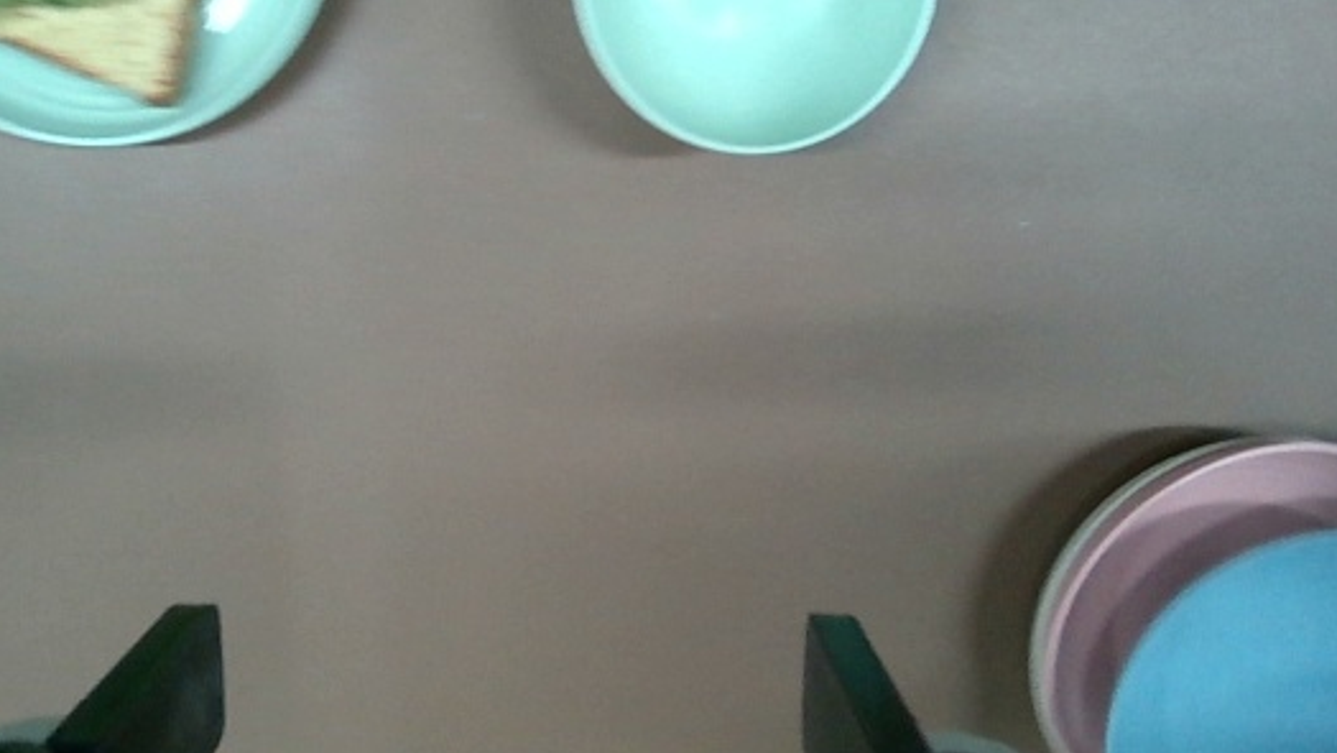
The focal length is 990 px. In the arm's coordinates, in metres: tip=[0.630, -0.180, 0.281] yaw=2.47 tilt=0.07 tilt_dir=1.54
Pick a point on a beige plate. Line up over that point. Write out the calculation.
Beige plate: pixel (1083, 555)
Going straight down, the gripper lands at: (528, 345)
Offset right in the image ≈ 0.244 m
Offset up in the image ≈ -0.096 m
Image right, in the arm's axes = (cos(yaw), sin(yaw)) = (cos(2.47), sin(2.47)) = (-0.783, 0.622)
Image up, in the arm's axes = (-sin(yaw), cos(yaw)) = (-0.622, -0.783)
Move = offset right · image right + offset up · image up = 0.244 · (-0.783, 0.622) + (-0.096) · (-0.622, -0.783) = (-0.131, 0.227) m
New position = tip + move = (0.630, -0.180) + (-0.131, 0.227) = (0.499, 0.047) m
Length of the move = √((-0.131)² + 0.227²) = 0.262 m
Lined up to begin with (within 0.02 m)? 0.262 ≥ 0.02, so no
